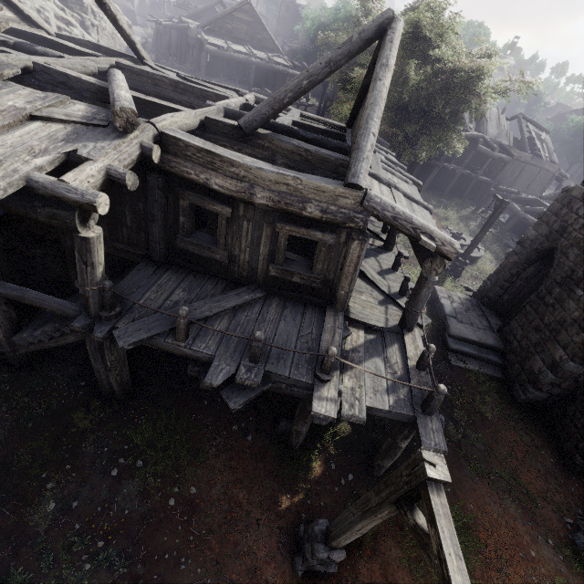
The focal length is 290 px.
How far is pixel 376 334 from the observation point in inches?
306

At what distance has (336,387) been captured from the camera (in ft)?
19.7

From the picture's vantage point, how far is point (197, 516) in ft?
20.4

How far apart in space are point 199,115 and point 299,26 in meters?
40.3

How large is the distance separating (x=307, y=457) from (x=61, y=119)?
8.91 m

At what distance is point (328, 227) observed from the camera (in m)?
6.51

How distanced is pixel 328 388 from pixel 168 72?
13.3 m

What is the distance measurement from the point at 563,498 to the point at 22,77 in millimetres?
19745

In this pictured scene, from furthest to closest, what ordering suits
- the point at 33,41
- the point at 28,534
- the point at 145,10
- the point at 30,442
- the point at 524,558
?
the point at 145,10 > the point at 33,41 > the point at 524,558 > the point at 30,442 > the point at 28,534

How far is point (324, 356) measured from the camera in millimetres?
5938

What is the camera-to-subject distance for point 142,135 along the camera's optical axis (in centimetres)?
567

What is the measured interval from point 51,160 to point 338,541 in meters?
7.93

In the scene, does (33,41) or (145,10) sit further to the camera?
(145,10)

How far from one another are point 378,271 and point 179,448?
7801 mm

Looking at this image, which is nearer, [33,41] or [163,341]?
[163,341]

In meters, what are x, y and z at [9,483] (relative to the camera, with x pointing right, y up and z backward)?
(-5.55, -3.75, -5.73)

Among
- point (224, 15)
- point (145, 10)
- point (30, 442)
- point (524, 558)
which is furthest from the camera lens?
point (145, 10)

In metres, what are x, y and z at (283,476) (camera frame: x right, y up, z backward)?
(-0.21, -4.49, -7.10)

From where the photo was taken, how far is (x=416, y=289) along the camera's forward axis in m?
7.18

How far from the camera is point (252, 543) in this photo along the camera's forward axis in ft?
19.9

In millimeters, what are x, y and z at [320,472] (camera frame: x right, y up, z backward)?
(741, -4643, -7523)

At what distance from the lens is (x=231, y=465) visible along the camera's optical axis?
7020 mm
